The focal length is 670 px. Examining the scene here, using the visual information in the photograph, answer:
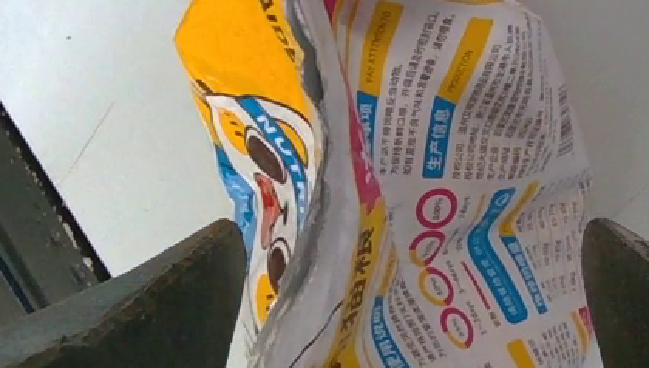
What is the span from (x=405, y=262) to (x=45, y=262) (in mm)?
325

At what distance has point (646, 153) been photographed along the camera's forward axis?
0.384 m

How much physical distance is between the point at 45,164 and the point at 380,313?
0.333 metres

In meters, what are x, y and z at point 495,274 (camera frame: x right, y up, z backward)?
(0.076, -0.040, -0.290)

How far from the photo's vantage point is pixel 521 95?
25.2 cm

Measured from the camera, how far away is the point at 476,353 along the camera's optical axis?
0.267 m

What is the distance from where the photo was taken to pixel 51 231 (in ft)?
1.642

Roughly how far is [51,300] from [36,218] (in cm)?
5.9

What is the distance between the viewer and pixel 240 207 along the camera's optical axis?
333 millimetres

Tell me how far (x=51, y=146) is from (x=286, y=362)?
1.224 ft

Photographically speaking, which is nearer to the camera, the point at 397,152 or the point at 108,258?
the point at 397,152

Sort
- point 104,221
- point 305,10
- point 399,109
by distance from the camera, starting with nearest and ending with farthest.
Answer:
1. point 305,10
2. point 399,109
3. point 104,221

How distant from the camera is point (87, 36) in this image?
18.91 inches

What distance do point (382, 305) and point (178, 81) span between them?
269mm

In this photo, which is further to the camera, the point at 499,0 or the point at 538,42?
the point at 538,42

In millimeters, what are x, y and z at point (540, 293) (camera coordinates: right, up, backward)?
(99, -50, -297)

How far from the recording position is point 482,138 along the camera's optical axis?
0.265m

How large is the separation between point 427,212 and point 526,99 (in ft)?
0.197

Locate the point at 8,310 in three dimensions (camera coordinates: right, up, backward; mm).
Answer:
(-223, -89, -513)

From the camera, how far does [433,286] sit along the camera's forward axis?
27.4cm

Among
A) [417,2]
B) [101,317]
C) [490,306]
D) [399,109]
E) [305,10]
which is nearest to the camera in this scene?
[101,317]

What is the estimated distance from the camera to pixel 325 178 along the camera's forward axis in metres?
0.163

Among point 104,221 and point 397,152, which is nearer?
point 397,152
